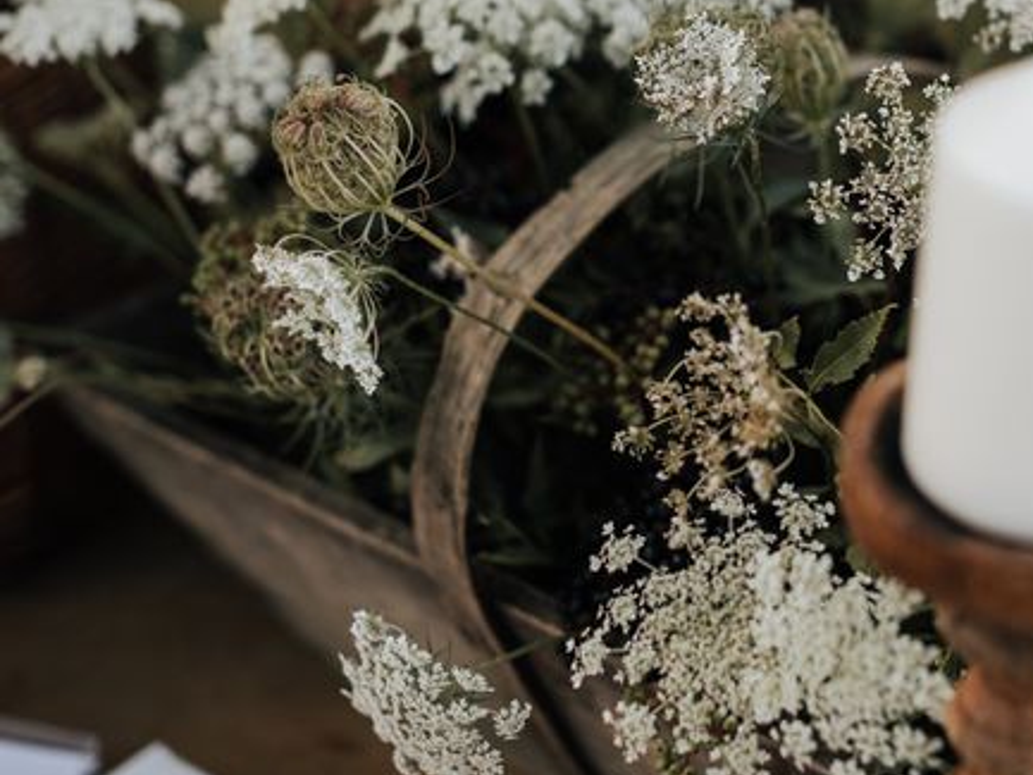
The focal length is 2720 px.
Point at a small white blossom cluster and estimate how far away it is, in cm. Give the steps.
Position in the image: (764, 659)
Opposite edges: (602, 606), (941, 711)
Size in the image = √((941 - 602)² + (711 - 606)²) = 355 px
True size ≈ 9.3 cm
Distance = focal length · true size / size in the image = 2720 · 9.3 / 355 = 71.3 cm
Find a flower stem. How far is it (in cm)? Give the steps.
Position in the image: (504, 287)
Opposite edges: (385, 211), (623, 366)
Size in the image = √((623 - 385)² + (366 - 211)²) = 284 px
True size ≈ 7.9 cm
Distance = focal length · true size / size in the image = 2720 · 7.9 / 284 = 75.7 cm
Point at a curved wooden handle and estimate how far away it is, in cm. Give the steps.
Position in the image: (485, 356)
Opposite edges: (423, 561), (633, 132)
Size in the image = √((633 - 423)² + (561 - 132)²) = 478 px
True size ≈ 13.4 cm
Distance = focal length · true size / size in the image = 2720 · 13.4 / 478 = 76.3 cm
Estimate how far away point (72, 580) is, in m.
1.018
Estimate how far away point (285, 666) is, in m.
0.969
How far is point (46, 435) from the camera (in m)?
1.006
